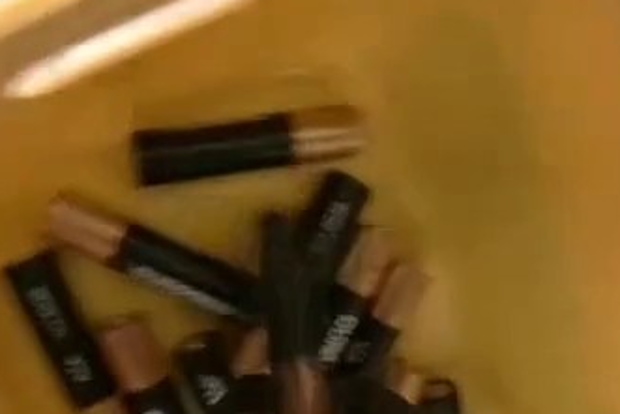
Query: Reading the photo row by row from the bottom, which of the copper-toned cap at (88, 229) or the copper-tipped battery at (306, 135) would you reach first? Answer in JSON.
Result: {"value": "the copper-toned cap"}
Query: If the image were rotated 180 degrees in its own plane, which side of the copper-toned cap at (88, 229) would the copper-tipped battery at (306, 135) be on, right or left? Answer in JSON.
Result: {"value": "left"}
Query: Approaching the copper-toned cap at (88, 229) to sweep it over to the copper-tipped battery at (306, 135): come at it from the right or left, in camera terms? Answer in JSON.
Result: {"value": "left"}
